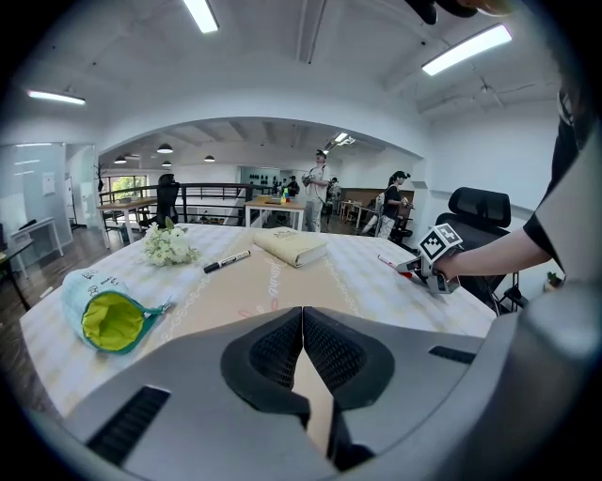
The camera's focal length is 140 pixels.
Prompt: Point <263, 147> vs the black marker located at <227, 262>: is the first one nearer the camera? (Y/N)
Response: N

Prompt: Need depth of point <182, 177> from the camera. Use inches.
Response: 158.2 inches

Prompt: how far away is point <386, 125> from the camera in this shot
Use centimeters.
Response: 196.2 centimeters

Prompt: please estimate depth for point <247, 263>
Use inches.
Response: 15.0 inches

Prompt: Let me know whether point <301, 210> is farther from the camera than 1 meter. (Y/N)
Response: Y

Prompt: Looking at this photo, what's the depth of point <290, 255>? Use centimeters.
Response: 38.1 centimeters

